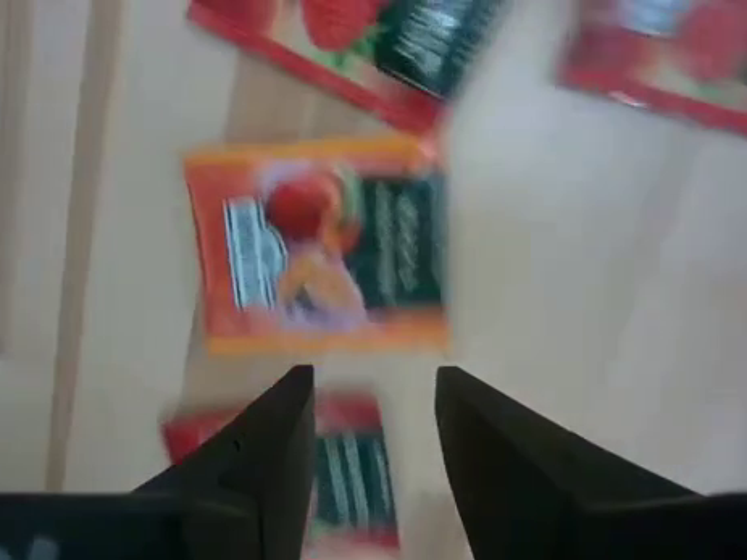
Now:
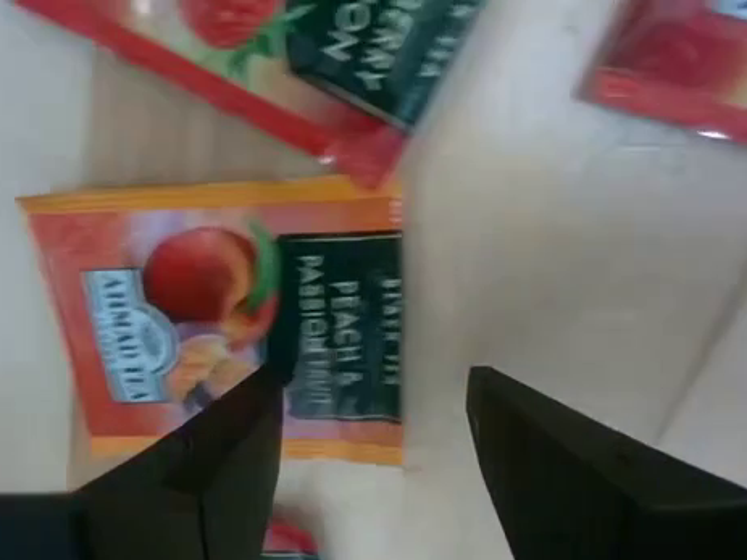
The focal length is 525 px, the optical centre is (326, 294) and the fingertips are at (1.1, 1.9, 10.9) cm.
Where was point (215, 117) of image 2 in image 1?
[319, 96]
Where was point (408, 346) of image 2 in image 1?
[448, 257]
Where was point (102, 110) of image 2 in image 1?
[241, 92]
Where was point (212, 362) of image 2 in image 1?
[312, 270]
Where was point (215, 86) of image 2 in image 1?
[321, 75]
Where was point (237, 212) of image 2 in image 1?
[333, 160]
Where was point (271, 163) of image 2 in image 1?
[355, 128]
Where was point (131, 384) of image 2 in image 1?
[248, 289]
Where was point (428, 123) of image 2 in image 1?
[457, 98]
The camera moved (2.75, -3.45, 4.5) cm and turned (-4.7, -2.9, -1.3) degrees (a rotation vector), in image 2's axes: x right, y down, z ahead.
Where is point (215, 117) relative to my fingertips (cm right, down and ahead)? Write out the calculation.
Match in image 1: (319, 96)
Lens distortion: small
Corrected for the turn = (319, 96) rotated by (4.7, 2.9, 1.3) degrees = (351, 45)
Parallax in x = 351 - 215 = 136 px
Pixels from centre = 351 - 326 = 25 px
Depth = (focal length · move right - pixels from centre · move ahead) / parallax = (525 · 2.75 - 25 · 4.5) / 136 = (1443.75 - 112.5) / 136 = 1331.25 / 136 = 9.8 cm
Right of the camera = (x - centre x) · depth / focal length = (215 - 326) · 9.8 / 525 = -2.1 cm
Down from the camera = (y - centre y) · depth / focal length = (117 - 294) · 9.8 / 525 = -3.3 cm
Offset = (right, down, depth) - fingertips = (-2.1, -3.3, 9.8) - (1.1, 1.9, 10.9) = (-3.2, -5.2, -1.1) cm
Between the fingers? no
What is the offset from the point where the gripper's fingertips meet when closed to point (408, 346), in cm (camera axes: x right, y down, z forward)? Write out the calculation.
Match in image 1: (448, 257)
Lens distortion: small
Corrected for the turn = (448, 257) rotated by (4.7, 2.9, 1.3) degrees = (479, 216)
Parallax in y = 216 - 346 = -130 px
Pixels from centre = 216 - 294 = -78 px
Depth = (focal length · move down - pixels from centre · move ahead) / parallax = (525 · (-3.45) - (-78) · 4.5) / (-130) = (-1811.25 - (-351)) / (-130) = -1460.25 / (-130) = 11.2 cm
Right of the camera = (x - centre x) · depth / focal length = (408 - 326) · 11.2 / 525 = 1.7 cm
Down from the camera = (y - centre y) · depth / focal length = (346 - 294) · 11.2 / 525 = 1.1 cm
Offset = (right, down, depth) - fingertips = (1.7, 1.1, 11.2) - (1.1, 1.9, 10.9) = (0.6, -0.8, 0.3) cm
Between the fingers? maybe
